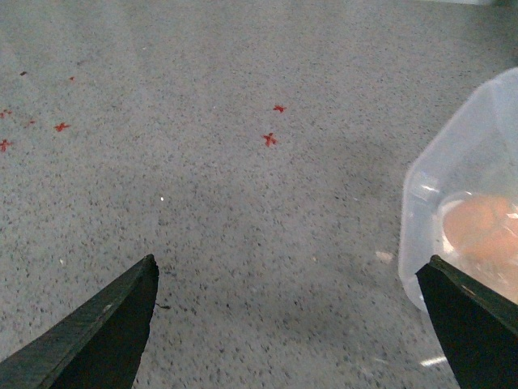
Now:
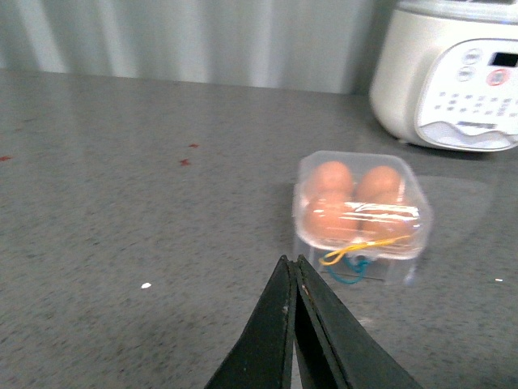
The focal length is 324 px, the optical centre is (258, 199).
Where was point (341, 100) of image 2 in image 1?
[478, 17]
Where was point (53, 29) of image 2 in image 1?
out of view
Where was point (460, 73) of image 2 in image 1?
out of view
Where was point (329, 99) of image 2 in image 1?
[460, 17]
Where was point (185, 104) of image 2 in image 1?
[264, 30]
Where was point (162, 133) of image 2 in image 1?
[239, 85]
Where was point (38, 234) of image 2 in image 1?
[110, 256]
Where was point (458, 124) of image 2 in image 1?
out of view
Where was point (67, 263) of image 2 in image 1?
hidden
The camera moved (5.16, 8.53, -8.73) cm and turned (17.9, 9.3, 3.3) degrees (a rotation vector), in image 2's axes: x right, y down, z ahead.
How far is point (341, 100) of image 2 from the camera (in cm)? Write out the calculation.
Same point in image 1: (478, 17)
Lens distortion: small
Corrected for the turn = (478, 17) rotated by (-17.9, -9.3, -3.3) degrees = (384, 134)
Disparity in x = 384 - 341 = 43 px
Pixels from centre = 384 - 258 = 126 px
Depth = (focal length × move right - pixels from centre × move ahead) / disparity = (324 × 5.16 - 126 × (-8.73)) / 43 = (1671.84 - (-1099.98)) / 43 = 2771.82 / 43 = 64.5 cm
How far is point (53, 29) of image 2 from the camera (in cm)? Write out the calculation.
Same point in image 1: out of view, so can't triangulate
Depth ≈ 62.9 cm
